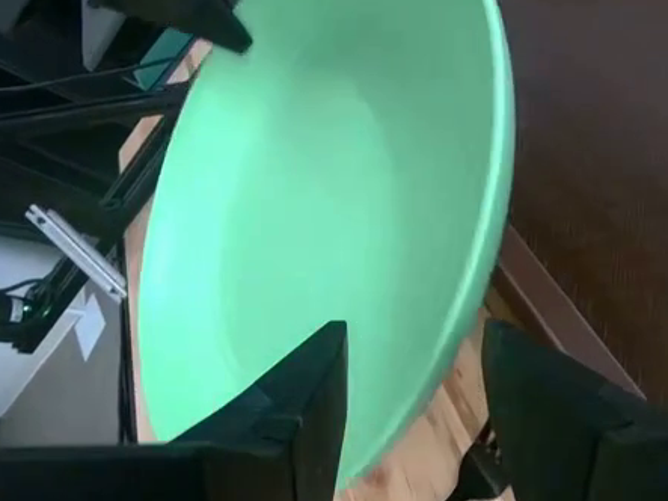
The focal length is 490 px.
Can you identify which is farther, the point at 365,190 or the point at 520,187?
the point at 520,187

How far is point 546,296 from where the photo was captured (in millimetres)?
239

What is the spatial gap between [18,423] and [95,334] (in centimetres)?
131.4

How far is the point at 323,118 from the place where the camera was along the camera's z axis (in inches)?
9.93

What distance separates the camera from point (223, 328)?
0.267m

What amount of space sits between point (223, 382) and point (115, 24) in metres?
0.779

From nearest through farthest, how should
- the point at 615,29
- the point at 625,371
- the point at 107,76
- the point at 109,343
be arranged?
1. the point at 625,371
2. the point at 615,29
3. the point at 107,76
4. the point at 109,343

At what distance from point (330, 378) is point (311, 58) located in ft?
0.706

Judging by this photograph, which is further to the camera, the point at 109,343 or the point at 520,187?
the point at 109,343

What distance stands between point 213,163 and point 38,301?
638mm

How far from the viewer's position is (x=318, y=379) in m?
0.075

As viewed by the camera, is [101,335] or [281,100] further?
[101,335]

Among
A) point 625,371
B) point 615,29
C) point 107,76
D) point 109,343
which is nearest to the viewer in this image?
point 625,371

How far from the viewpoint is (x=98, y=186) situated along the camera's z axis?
0.720 meters

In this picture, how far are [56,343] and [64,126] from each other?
12.435 feet

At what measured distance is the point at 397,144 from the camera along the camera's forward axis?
0.203m

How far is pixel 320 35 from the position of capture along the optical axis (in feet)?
0.812

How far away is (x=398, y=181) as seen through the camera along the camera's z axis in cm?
19.8

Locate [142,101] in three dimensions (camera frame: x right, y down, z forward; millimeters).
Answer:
(-223, -174, 586)

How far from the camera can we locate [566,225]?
0.801 feet

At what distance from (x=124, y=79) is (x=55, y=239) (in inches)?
8.70

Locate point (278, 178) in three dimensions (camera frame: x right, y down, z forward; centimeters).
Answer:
(-3.0, -3.9, 27.3)

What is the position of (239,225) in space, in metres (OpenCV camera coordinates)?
(-0.054, -0.014, 0.288)
